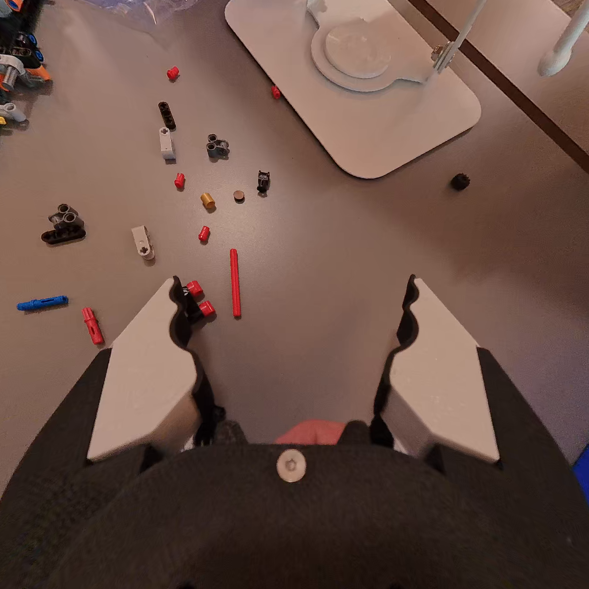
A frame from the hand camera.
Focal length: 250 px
### How far does the camera sit from point x=336, y=159? [m]
0.203 metres or so.

### point x=328, y=131 vs point x=152, y=253, which is further away
That's point x=328, y=131.

### Am I right that point x=262, y=165 is closer to the camera than point x=478, y=430, or not?
no

### how far away is point x=254, y=376 from the camera in this shot
[m]
The depth is 0.158 metres.

### distance camera point x=553, y=375
[m]
0.181 metres, roughly.

